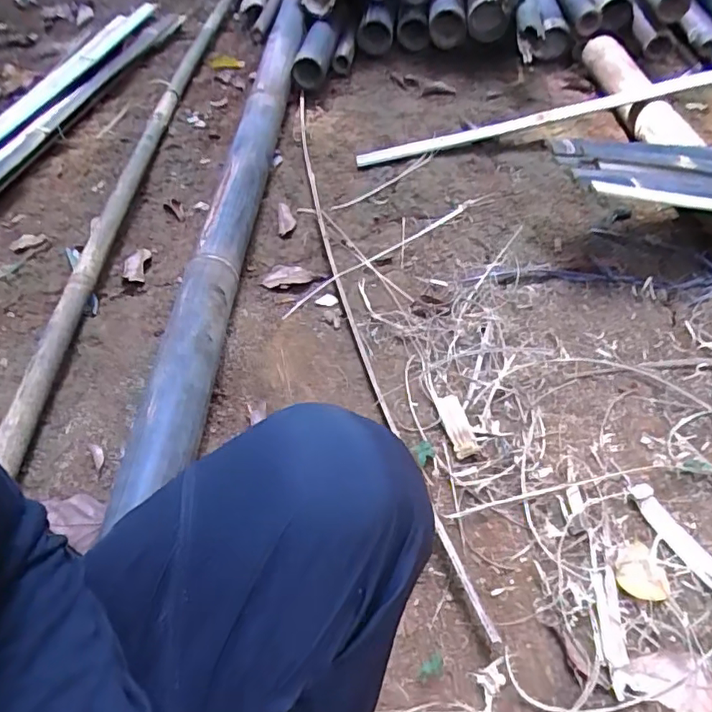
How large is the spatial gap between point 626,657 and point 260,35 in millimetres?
1679

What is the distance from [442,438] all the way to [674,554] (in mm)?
299

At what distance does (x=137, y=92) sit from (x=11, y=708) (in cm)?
144.8

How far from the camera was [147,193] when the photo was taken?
3.903 feet

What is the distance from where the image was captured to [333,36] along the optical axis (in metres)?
1.373

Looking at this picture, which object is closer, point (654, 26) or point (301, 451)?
point (301, 451)

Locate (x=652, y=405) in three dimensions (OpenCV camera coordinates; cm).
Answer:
(40.5, 6.7, 77.8)

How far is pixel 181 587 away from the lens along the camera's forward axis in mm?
305

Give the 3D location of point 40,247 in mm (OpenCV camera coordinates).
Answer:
(-615, -211, 1110)

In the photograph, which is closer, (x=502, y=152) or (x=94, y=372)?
(x=94, y=372)

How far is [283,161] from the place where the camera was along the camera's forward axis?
3.936 ft

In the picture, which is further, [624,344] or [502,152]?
[502,152]

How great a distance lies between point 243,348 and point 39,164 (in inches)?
31.32

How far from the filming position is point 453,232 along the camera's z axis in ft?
3.384

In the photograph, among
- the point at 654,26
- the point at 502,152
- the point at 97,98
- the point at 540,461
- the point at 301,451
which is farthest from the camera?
the point at 97,98

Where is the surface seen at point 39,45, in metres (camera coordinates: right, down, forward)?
(-1.032, -1.011, 1.852)

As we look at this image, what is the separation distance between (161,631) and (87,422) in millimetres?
602

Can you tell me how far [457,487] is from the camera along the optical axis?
0.720 meters

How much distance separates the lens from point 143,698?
301mm

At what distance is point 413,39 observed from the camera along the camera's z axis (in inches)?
51.80

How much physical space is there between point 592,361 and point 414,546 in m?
0.608

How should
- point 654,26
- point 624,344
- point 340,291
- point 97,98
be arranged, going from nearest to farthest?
point 624,344
point 340,291
point 654,26
point 97,98

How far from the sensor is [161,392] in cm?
73.8
